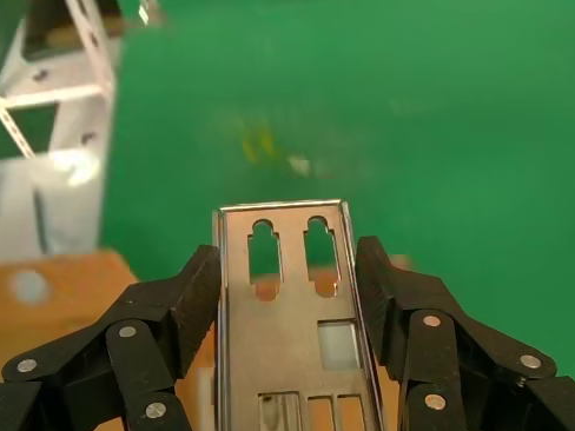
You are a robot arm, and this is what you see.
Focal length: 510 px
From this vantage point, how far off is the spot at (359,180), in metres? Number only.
0.482

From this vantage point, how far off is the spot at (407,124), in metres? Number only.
0.527

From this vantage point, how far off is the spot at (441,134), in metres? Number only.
0.514

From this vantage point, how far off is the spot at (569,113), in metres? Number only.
0.522

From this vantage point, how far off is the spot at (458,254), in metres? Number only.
0.424

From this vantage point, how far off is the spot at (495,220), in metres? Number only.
0.444

